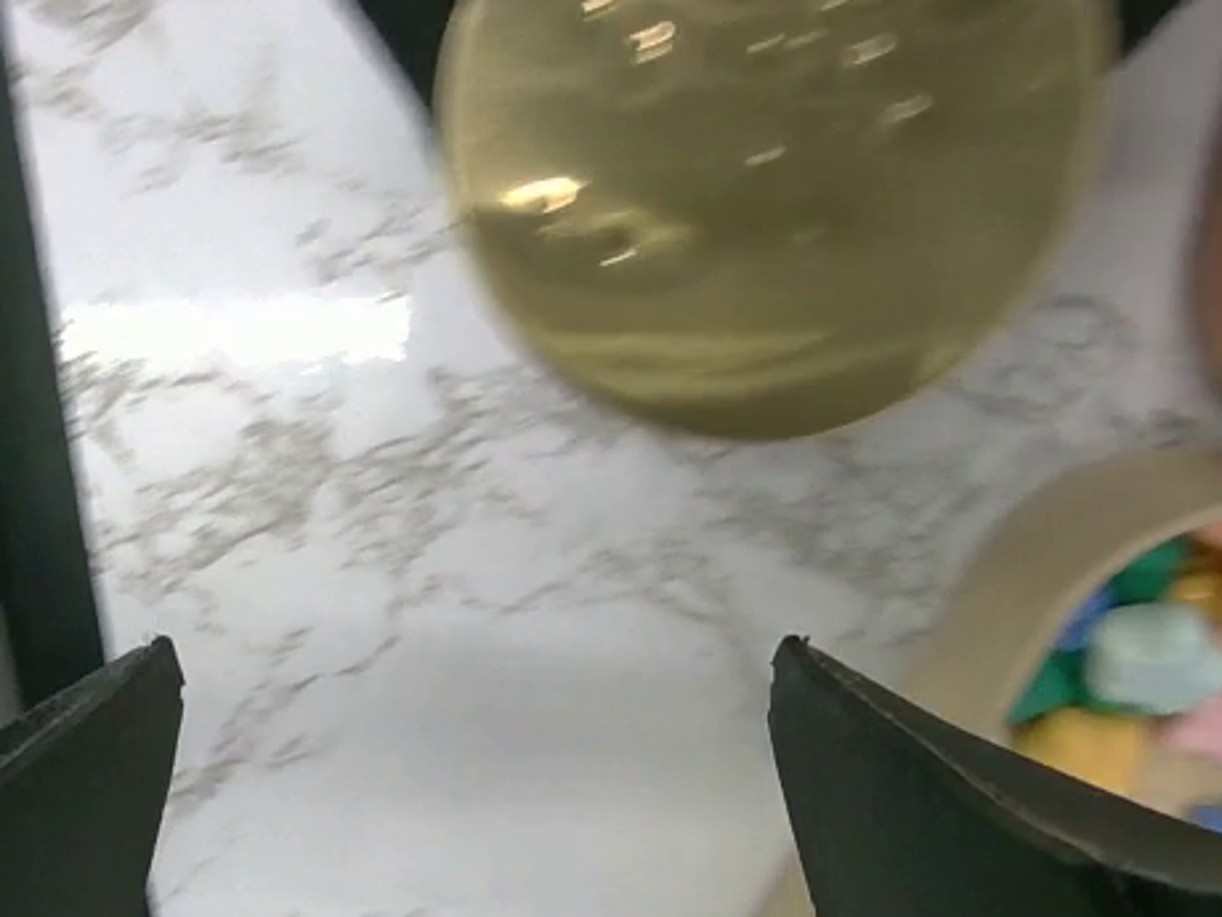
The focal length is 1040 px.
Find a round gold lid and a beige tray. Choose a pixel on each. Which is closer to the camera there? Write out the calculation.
Round gold lid: pixel (771, 134), depth ≈ 12.9 cm
Beige tray: pixel (1119, 506), depth ≈ 18.1 cm
Compare the depths: 12.9 < 18.1
Closer: round gold lid
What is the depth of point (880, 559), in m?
0.219
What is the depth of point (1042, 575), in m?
0.182
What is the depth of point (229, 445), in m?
0.226
